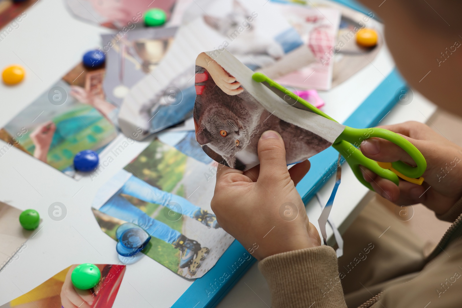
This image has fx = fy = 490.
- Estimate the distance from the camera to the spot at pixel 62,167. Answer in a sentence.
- The spot at pixel 62,167 sits about 38.9 cm away.
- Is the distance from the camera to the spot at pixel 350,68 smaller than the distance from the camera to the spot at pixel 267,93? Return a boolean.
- false
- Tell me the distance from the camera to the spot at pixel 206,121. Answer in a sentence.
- The camera is 34.2 cm from the spot at pixel 206,121.
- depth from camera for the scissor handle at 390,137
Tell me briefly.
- 32.2 cm from the camera.
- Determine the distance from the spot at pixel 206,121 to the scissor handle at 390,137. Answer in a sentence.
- I get 12.4 cm.
